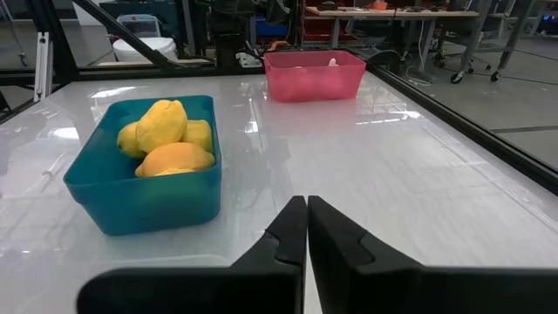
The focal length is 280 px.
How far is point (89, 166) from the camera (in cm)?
26.7
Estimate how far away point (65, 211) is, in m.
0.285
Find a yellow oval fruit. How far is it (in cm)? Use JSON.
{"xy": [175, 155], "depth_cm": 28.7}
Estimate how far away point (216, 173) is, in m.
0.246
